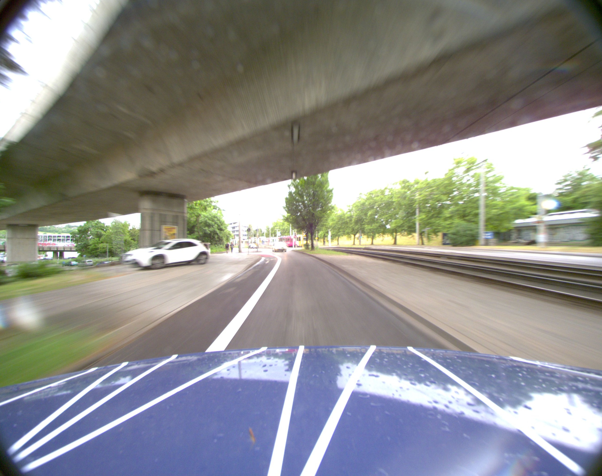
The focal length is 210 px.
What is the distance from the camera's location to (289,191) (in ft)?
80.3

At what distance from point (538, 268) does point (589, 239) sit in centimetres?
2854

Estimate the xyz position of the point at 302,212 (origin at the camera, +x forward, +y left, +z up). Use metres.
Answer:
(24.15, -0.09, 3.15)

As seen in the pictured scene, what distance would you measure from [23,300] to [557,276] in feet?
58.6

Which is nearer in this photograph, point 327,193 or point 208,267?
point 208,267

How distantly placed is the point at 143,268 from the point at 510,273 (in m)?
16.2

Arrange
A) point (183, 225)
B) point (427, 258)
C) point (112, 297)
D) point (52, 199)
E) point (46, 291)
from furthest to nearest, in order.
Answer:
point (52, 199) > point (183, 225) > point (427, 258) > point (46, 291) > point (112, 297)

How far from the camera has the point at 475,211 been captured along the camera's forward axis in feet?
98.8

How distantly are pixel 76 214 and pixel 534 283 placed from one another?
51466mm

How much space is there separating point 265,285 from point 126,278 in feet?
20.0

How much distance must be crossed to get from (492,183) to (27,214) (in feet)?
228

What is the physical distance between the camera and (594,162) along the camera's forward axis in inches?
785

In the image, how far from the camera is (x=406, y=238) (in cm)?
6766

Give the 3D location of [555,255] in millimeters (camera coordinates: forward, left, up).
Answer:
(16261, -19524, -1124)

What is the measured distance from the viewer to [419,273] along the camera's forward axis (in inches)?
362

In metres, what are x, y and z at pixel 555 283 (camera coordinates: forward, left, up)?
(7.01, -8.40, -1.42)

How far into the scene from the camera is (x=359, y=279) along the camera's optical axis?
7.86m

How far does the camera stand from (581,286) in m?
6.42

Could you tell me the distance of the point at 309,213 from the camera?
87.5 ft

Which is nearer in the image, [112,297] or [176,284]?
[112,297]

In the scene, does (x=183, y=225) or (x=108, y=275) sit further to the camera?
(x=183, y=225)

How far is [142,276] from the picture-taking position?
938cm

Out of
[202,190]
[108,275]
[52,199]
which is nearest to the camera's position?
[108,275]
